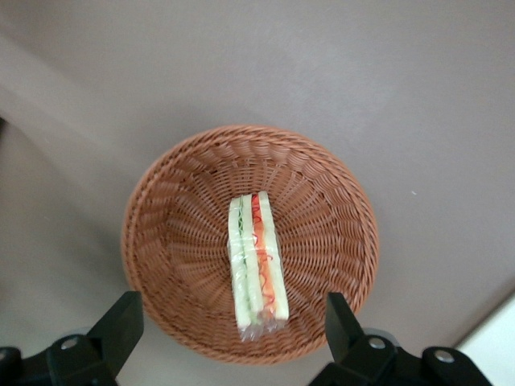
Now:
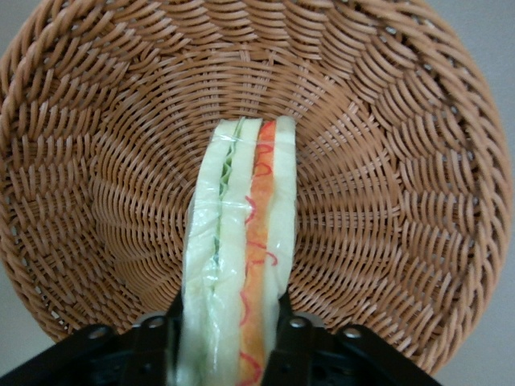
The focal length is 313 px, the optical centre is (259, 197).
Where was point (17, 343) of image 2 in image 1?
[134, 364]
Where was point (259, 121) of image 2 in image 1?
[250, 195]
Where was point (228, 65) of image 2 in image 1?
[228, 172]
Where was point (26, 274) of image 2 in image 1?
[151, 304]
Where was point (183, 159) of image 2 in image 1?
[217, 222]
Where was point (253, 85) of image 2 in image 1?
[242, 178]
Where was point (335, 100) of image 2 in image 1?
[284, 173]
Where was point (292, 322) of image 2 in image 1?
on the gripper
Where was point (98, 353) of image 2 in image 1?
on the gripper
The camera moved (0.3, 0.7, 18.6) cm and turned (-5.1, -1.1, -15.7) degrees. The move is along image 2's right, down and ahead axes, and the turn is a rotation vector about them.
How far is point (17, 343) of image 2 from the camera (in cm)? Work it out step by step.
Match in image 1: (134, 364)
Lens distortion: small
Corrected for the turn = (134, 364) rotated by (5.1, 1.1, 15.7) degrees = (110, 292)
Shift in x = 110 - 17 = 93 px
Pixels from centre = 110 - 259 = -149 px
Depth = (focal length * move right - pixels from centre * move ahead) / shift = (313 * 0.3 - (-149) * 18.6) / 93 = (93.9 - (-2771.4)) / 93 = 2865.3 / 93 = 30.8 cm
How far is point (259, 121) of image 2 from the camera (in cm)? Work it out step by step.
Match in image 1: (250, 195)
Lens distortion: small
Corrected for the turn = (250, 195) rotated by (5.1, 1.1, 15.7) degrees = (261, 166)
Shift in y = 166 - 121 = 45 px
Pixels from centre = 166 - 197 = -31 px
Depth = (focal length * move down - pixels from centre * move ahead) / shift = (313 * 0.7 - (-31) * 18.6) / 45 = (219.1 - (-576.6)) / 45 = 795.7 / 45 = 17.7 cm
